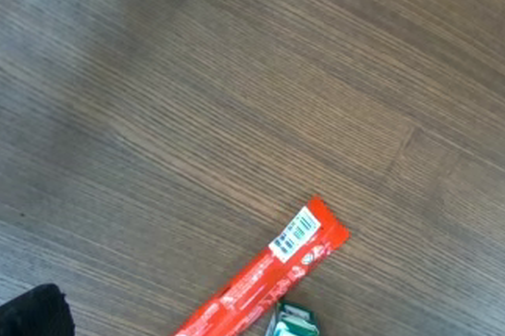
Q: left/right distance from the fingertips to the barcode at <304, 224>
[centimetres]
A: left 1.2 cm
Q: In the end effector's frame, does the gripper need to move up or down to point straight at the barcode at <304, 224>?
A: down
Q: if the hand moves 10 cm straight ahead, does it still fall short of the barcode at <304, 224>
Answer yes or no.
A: yes
